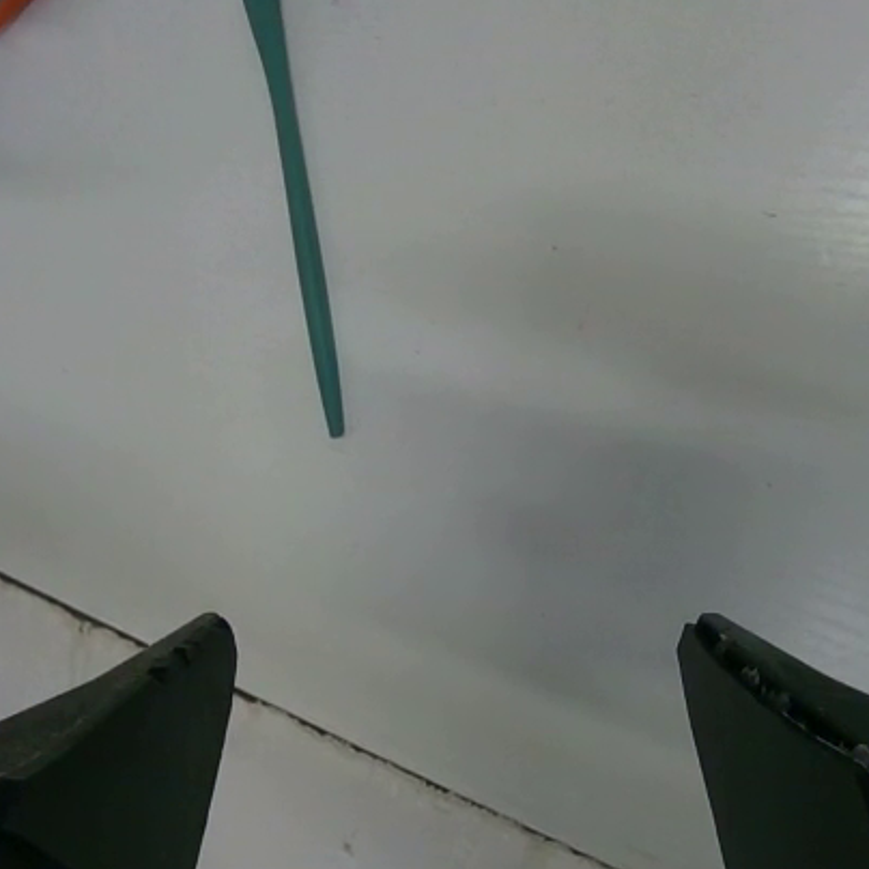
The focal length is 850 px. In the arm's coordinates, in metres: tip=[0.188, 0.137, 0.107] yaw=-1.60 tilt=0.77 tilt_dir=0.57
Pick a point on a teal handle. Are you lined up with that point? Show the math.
Teal handle: at (325, 368)
Where the gripper would land if lowered straight down: (654, 495)
Offset right in the picture ≈ -0.117 m
Offset up in the picture ≈ 0.034 m
Picture right, in the arm's axes = (cos(yaw), sin(yaw)) = (cos(-1.60), sin(-1.60)) = (-0.029, -1.000)
Picture up, in the arm's axes = (-sin(yaw), cos(yaw)) = (1.000, -0.029)
Move = offset right · picture right + offset up · picture up = -0.117 · (-0.029, -1.000) + 0.034 · (1.000, -0.029) = (0.037, 0.116) m
New position = tip + move = (0.188, 0.137) + (0.037, 0.116) = (0.225, 0.253) m
Length of the move = √(0.037² + 0.116²) = 0.122 m
Lined up (within 0.02 m)? 0.122 ≥ 0.02, so no
